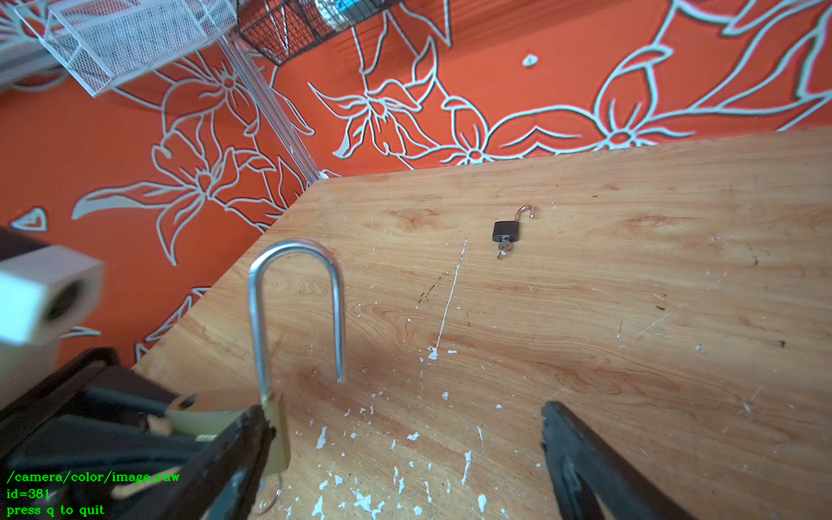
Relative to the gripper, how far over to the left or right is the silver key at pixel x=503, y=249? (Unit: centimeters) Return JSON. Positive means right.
{"right_cm": 12.9}
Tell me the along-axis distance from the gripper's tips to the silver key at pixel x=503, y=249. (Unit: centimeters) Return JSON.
{"result_cm": 27.3}
